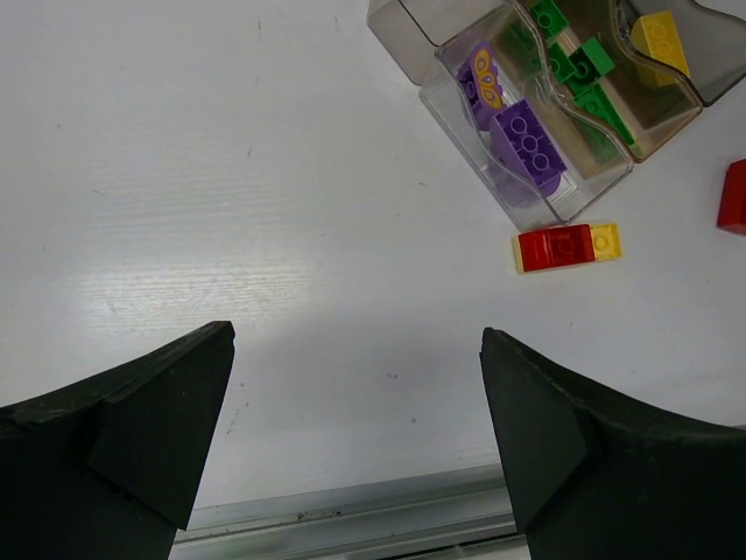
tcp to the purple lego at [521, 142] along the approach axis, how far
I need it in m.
0.22 m
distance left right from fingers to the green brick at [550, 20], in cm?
right 16 cm
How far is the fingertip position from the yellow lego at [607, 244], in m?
0.33 m
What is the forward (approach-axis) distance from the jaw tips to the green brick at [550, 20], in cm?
34 cm
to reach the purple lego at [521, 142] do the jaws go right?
yes
